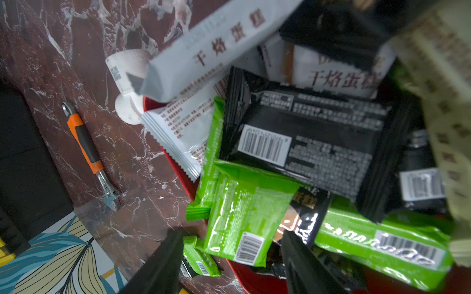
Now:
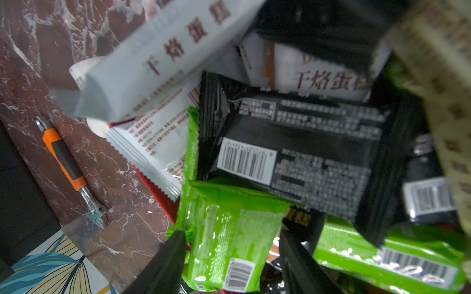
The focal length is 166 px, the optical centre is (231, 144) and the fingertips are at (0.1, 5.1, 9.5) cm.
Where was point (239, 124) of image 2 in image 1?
[259, 113]
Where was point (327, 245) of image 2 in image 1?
[329, 229]
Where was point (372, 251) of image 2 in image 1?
[370, 234]
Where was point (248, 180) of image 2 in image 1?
[264, 162]
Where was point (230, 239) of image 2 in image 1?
[245, 213]
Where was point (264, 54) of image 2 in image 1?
[284, 54]
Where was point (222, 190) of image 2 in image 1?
[241, 170]
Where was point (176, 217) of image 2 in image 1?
[195, 195]
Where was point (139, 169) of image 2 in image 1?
[166, 150]
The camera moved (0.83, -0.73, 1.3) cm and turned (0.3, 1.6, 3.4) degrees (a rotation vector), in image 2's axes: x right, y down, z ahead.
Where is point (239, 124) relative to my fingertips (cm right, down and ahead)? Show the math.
In image 1: (259, 113)
Lens distortion: small, but non-square pixels can throw off triangulation
Estimated depth ≈ 7.7 cm
Right of the camera = (x − centre x) × depth / focal length = (239 − 231) × 7.7 / 166 = 0.4 cm
Down from the camera = (y − centre y) × depth / focal length = (124 − 144) × 7.7 / 166 = -0.9 cm
From the fingertips = (right, down, depth) − fingertips = (0.4, -0.9, 7.7) − (0.1, 5.1, 9.5) = (0.3, -6.0, -1.8) cm
Is that point where the fingertips would close? no
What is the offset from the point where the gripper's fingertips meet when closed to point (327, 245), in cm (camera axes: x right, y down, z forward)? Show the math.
In image 1: (329, 229)
Lens distortion: small
Corrected for the turn = (329, 229) rotated by (-0.3, -1.6, -3.4) degrees = (328, 223)
Shift in y = 223 − 245 = -22 px
Pixels from centre = 223 − 144 = 79 px
Depth = (focal length × move down − pixels from centre × move ahead) / shift = (166 × (-0.73) − 79 × 1.3) / (-22) = (-121.18 − 102.7) / (-22) = -223.88 / (-22) = 10.2 cm
Right of the camera ≈ 5.9 cm
Down from the camera ≈ 5.8 cm
From the fingertips = (right, down, depth) − fingertips = (5.9, 5.8, 10.2) − (0.1, 5.1, 9.5) = (5.8, 0.7, 0.7) cm
Is that point where the fingertips would close? no
